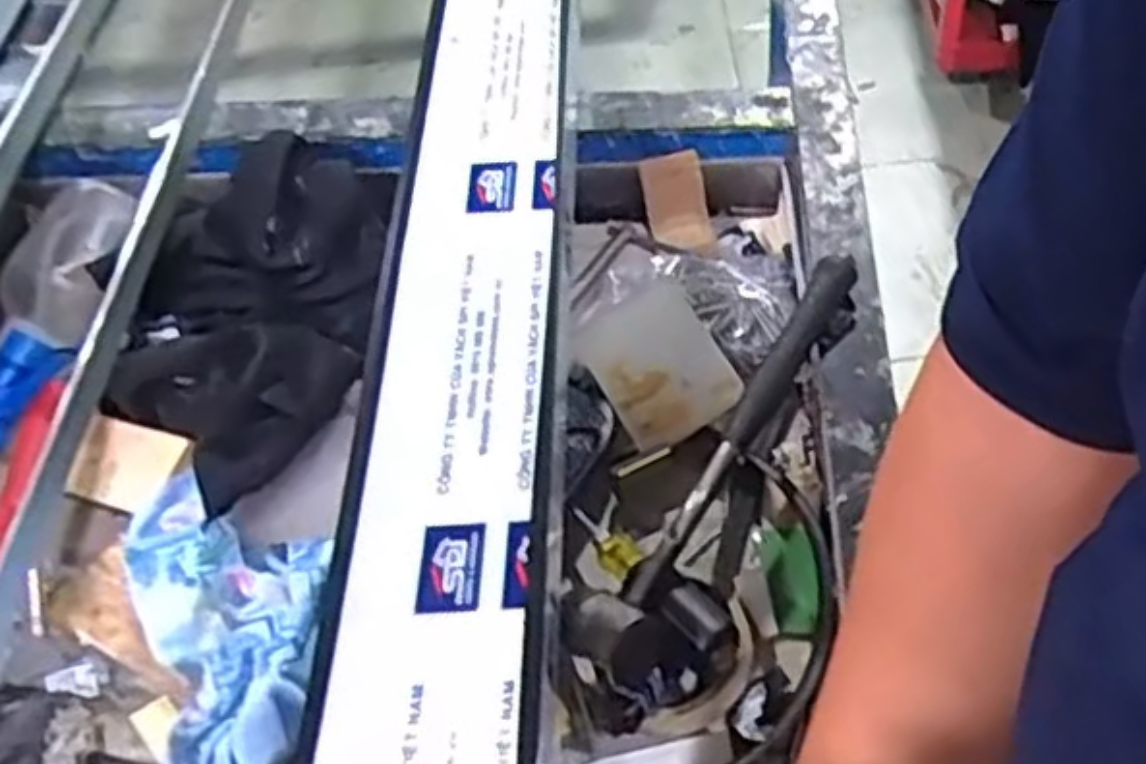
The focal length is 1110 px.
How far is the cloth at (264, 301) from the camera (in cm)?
73.2
